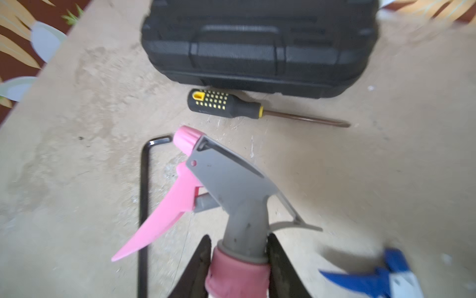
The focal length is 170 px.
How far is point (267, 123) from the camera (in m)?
0.207
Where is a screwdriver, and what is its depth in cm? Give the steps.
Position in the image: (214, 102)
Edge pixels: (187, 98), (348, 127)
Apparent size = √((348 − 187)² + (127 − 98)²) = 164 px
Actual size ≈ 19.1 cm
Distance = focal length × actual size / apparent size = 170 × 19.1 / 164 = 19.8 cm
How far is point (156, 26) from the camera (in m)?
0.187
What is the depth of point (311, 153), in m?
0.189
